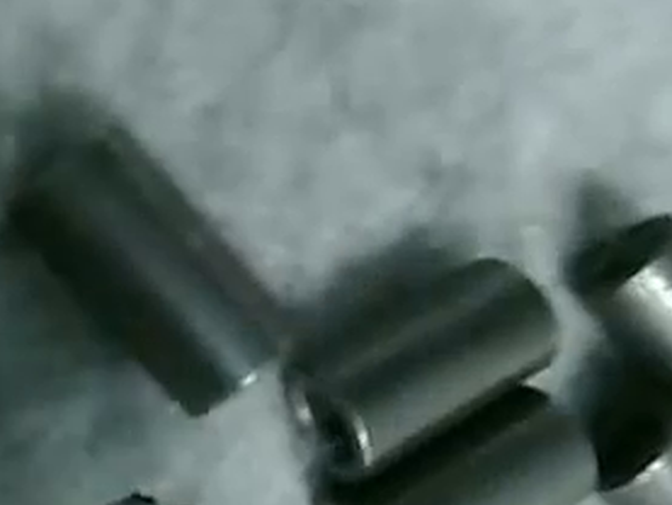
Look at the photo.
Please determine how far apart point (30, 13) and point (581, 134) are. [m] 0.087 m
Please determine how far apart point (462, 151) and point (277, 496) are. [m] 0.058 m
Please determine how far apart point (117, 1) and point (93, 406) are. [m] 0.052 m
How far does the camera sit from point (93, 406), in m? 0.133 m
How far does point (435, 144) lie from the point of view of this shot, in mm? 163 mm
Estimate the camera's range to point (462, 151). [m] 0.165 m
